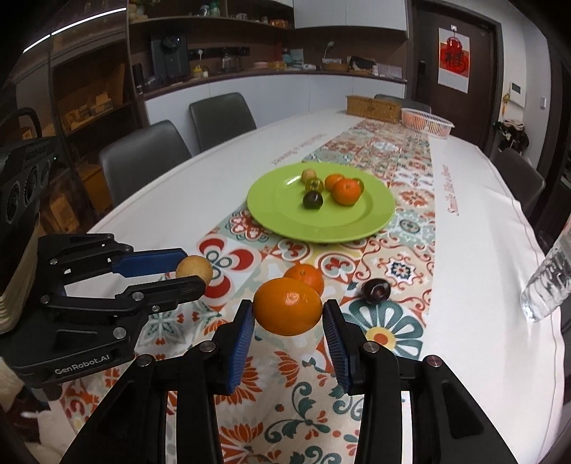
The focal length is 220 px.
Input: Which sits in front relative to the camera, the spot at pixel [259, 430] or the spot at pixel [259, 86]?
Output: The spot at pixel [259, 430].
Input: what depth is the spot at pixel [110, 248] at
Use cm.
Output: 12 cm.
Input: the depth at the spot at pixel [425, 165] (cm)?
Output: 45 cm.
Input: depth of the spot at pixel [444, 172]
Use cm.
Output: 43 cm.
Input: Give the 3D distance separating the spot at pixel [444, 172] and the spot at pixel [425, 165]. Use cm.
Output: 6 cm.
